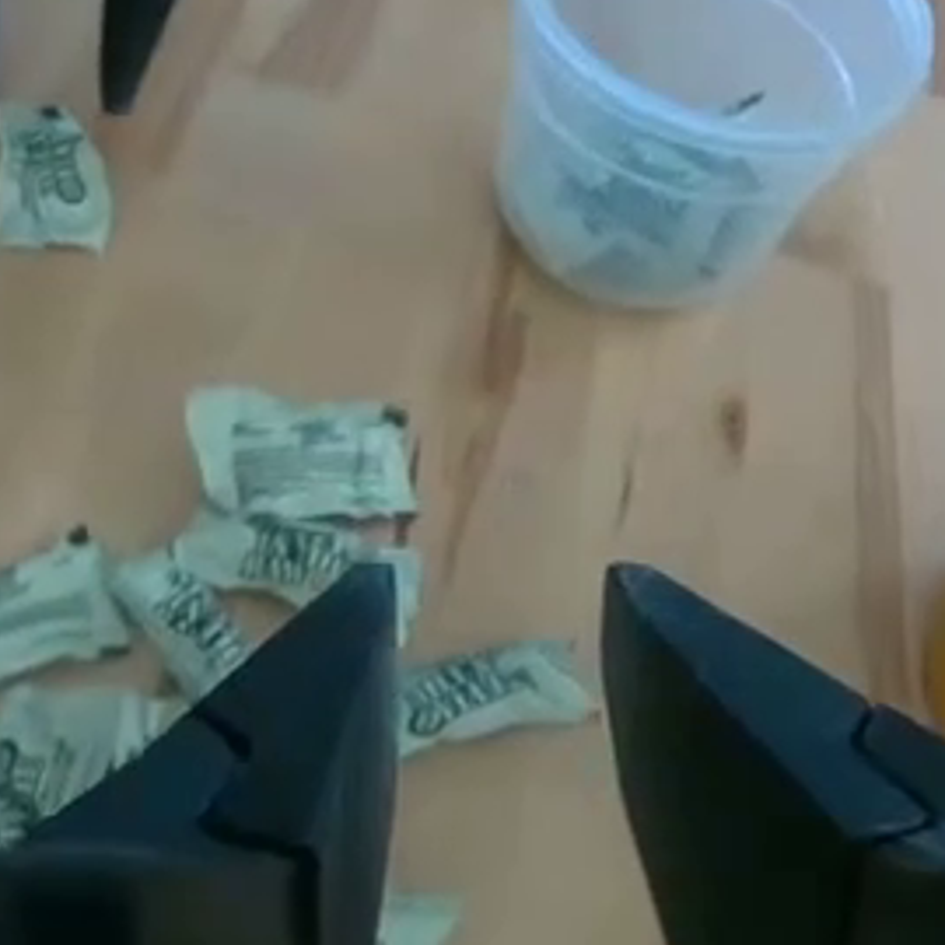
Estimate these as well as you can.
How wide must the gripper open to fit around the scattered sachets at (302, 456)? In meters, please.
Roughly 0.029 meters.
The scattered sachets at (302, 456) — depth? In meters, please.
Roughly 0.275 meters.
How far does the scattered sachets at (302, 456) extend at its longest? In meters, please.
Roughly 0.055 meters.
